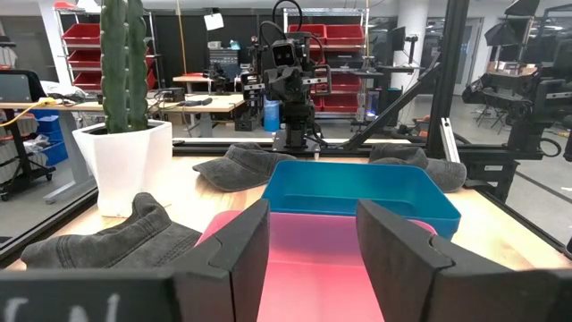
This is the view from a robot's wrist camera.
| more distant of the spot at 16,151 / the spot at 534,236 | the spot at 16,151 |
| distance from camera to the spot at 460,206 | 51 cm |
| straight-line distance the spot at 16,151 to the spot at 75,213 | 277 cm |
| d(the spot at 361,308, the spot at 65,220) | 46 cm |
